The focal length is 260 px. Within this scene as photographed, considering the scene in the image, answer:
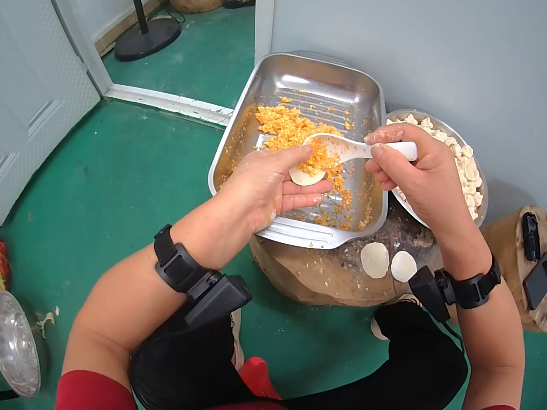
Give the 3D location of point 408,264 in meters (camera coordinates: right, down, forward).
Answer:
(0.215, 0.094, 0.358)

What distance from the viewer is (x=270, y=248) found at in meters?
0.36

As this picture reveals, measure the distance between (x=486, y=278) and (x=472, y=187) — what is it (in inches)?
11.75

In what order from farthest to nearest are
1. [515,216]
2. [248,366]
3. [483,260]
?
[248,366], [515,216], [483,260]

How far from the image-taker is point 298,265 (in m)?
0.35

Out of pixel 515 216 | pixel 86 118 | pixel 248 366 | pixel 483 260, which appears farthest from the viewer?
pixel 86 118

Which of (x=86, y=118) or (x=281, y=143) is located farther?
(x=86, y=118)

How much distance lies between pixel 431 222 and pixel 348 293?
7.34 inches

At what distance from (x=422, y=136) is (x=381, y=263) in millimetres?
224

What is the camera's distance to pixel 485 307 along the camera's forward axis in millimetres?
174

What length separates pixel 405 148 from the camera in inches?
8.22

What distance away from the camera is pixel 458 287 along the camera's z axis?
7.83 inches

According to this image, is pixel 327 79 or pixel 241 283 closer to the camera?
pixel 241 283

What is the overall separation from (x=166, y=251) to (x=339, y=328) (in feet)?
2.06

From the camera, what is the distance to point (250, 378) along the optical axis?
0.52m

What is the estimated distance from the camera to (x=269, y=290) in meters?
0.71

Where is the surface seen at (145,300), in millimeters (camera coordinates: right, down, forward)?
(-117, 85, 198)

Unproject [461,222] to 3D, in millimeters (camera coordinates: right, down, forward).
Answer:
(164, 14, 178)

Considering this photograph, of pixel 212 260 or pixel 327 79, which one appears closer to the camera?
pixel 212 260

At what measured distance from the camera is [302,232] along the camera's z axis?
29.6 centimetres

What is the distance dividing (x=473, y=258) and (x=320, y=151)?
20.5 cm

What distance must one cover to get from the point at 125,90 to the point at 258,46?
800 mm

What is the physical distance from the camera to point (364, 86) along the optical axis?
46.0 centimetres
